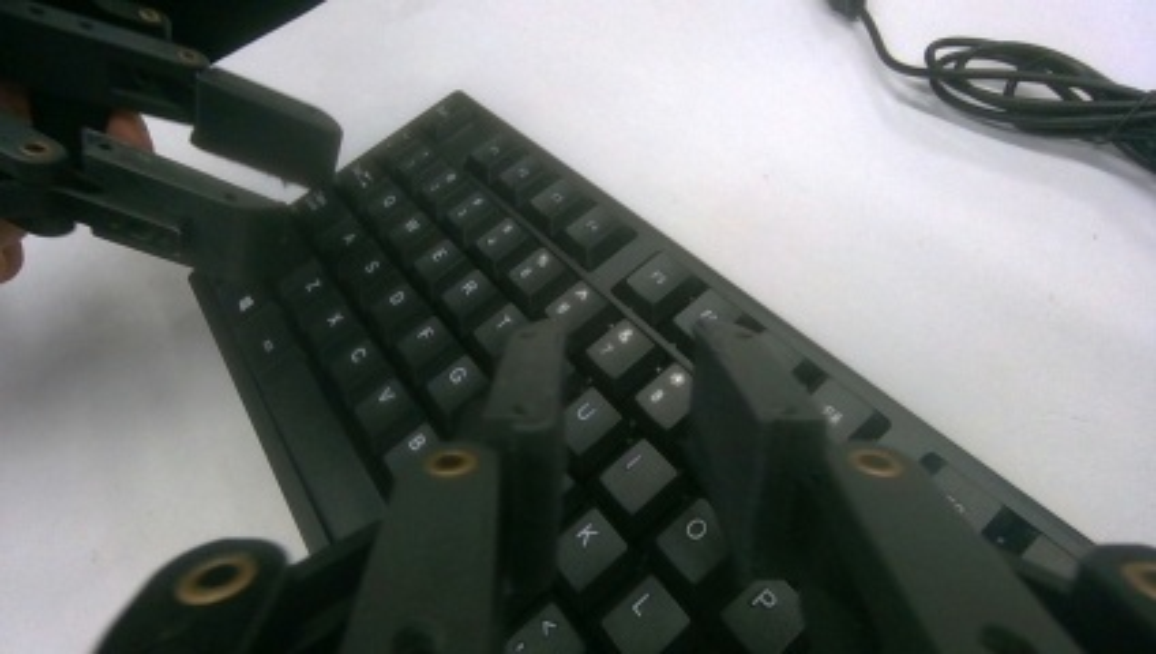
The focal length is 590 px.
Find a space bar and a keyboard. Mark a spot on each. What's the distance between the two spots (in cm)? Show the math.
Space bar: at (333, 478), depth ≈ 15.3 cm
Keyboard: at (467, 238), depth ≈ 19.0 cm
Offset in the image plane ≈ 7.4 cm
Depth offset = 19.0 − 15.3 = 3.7 cm
Distance = √(offset in the image plane² + depth offset²) = √(7.4² + 3.7²) = 8.3 cm
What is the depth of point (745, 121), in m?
0.22
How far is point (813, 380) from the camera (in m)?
0.14
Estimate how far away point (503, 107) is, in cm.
25.9
